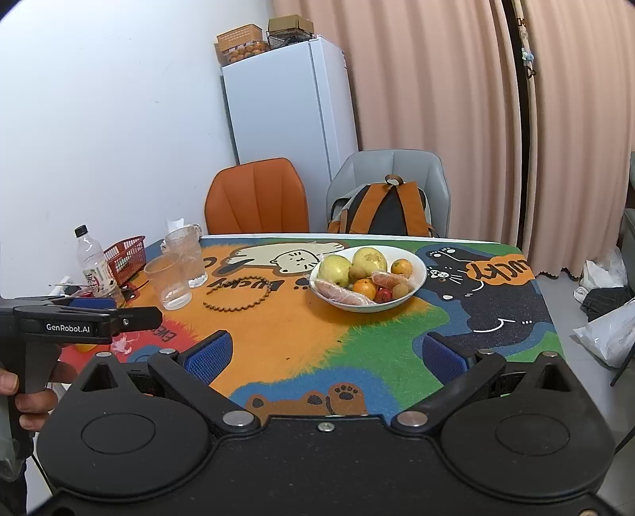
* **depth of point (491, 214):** 157.3 cm
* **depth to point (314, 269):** 54.9 cm
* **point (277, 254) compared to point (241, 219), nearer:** Point (277, 254)
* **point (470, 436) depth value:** 4.7 cm
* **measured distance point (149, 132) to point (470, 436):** 126.1 cm
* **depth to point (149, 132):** 92.8 cm
